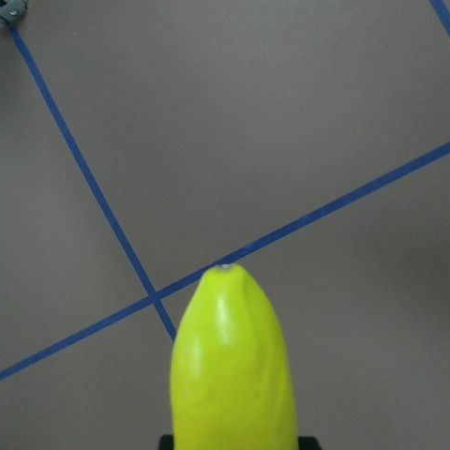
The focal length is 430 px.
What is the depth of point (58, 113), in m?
0.508
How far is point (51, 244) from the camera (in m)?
0.522
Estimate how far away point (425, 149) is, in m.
0.417
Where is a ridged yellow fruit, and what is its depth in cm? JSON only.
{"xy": [232, 398], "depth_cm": 12.5}
